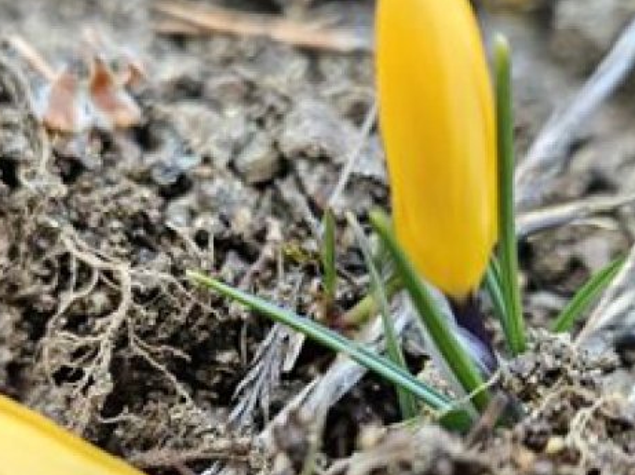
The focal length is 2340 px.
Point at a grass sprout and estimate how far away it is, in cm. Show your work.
Position in the image: (506, 208)
Opposite edges: (499, 39), (517, 353)
Apparent span = sqrt((517 - 499)^2 + (353 - 39)^2) = 315 px
Real span: about 2.8 cm
Distance = focal length * real span / apparent span = 2340 * 2.8 / 315 = 20.8 cm
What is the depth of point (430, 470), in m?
0.186
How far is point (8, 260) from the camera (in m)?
0.225
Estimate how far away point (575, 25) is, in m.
0.270
